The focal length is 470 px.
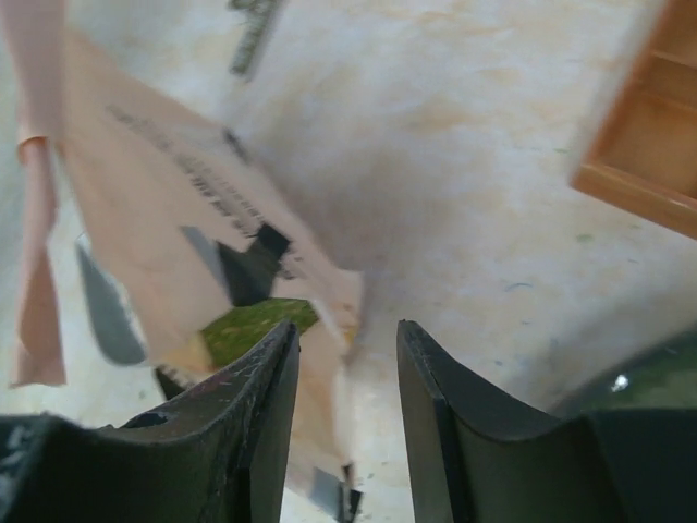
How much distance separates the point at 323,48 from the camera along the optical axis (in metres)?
0.421

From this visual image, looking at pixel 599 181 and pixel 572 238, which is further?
pixel 572 238

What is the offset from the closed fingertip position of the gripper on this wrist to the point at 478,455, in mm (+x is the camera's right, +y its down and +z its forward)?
(14, 0, -96)

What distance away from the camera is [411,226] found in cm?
37.7

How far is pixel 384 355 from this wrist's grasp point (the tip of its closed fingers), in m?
0.226

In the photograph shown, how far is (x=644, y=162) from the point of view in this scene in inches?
13.16

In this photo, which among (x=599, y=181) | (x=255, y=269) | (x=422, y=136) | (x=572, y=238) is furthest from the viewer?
(x=422, y=136)

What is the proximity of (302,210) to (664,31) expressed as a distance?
294 mm

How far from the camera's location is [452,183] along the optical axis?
0.373m

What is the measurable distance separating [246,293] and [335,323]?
0.063 m

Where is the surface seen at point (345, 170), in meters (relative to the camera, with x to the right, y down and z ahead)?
(-0.002, -0.077, 0.399)

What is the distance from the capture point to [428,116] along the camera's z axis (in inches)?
15.21

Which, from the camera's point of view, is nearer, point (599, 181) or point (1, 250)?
point (599, 181)

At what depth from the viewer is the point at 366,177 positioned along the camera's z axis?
393 millimetres

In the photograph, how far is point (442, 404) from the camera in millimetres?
81

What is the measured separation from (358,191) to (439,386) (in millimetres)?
314

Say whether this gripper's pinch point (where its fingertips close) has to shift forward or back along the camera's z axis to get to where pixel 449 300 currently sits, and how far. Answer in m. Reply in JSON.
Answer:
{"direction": "forward", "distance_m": 0.212}

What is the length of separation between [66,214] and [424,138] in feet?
1.161

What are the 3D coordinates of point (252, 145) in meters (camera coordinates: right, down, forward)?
(-0.086, -0.104, 0.425)

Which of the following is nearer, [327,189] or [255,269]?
[255,269]

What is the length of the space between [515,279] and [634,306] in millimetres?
83

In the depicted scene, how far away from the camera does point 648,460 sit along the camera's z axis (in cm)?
3.1

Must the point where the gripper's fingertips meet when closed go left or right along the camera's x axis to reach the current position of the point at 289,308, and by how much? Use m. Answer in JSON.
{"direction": "left", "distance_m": 0.037}

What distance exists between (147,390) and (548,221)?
364mm

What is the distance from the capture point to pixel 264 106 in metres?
0.428

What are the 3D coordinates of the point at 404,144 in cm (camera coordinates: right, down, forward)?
(4.6, -9.7, 38.8)

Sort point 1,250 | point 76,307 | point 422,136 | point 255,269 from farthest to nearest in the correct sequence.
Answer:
point 1,250, point 76,307, point 422,136, point 255,269
